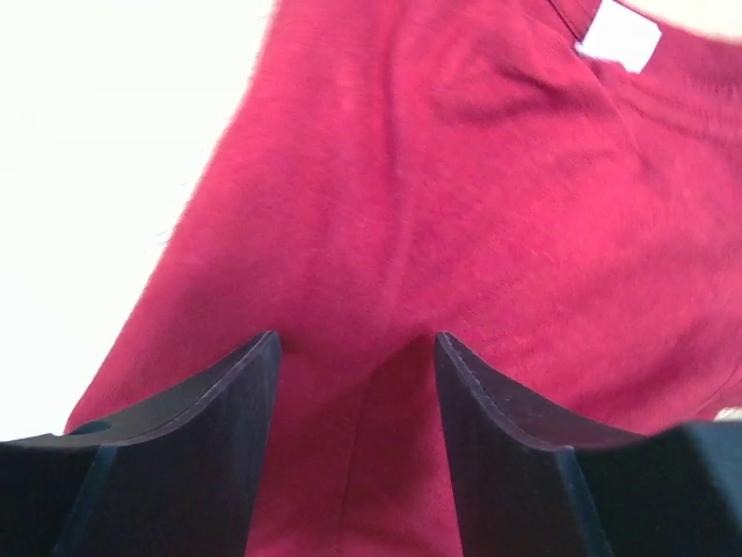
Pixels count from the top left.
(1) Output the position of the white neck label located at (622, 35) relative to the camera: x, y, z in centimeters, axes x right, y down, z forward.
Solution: (9.9, -10.0, 18.0)
